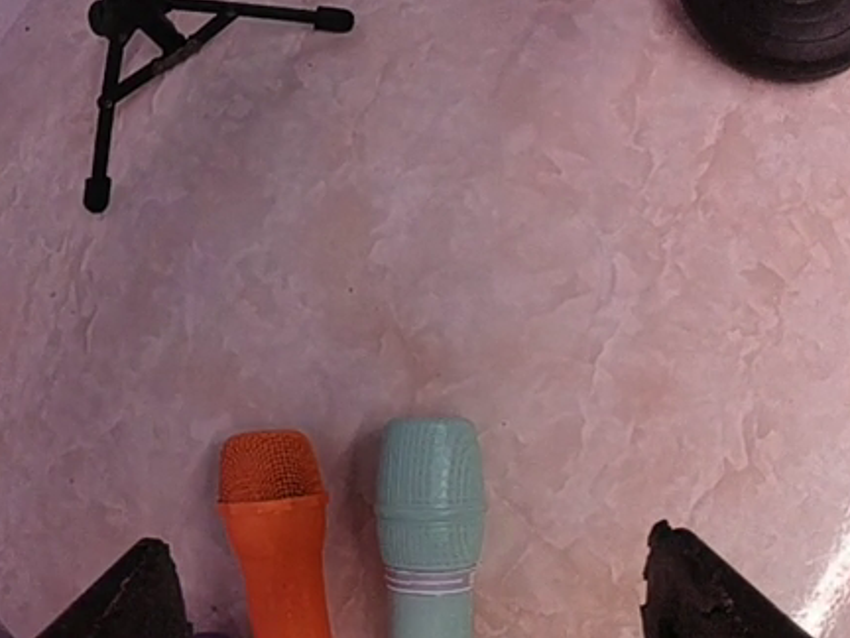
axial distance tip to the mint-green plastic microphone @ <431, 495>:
12 centimeters
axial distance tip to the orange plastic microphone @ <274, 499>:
13 centimeters
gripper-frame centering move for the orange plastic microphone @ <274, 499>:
5 centimeters left, 13 centimeters down
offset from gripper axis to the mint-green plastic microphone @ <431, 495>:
1 centimeter right; 11 centimeters down
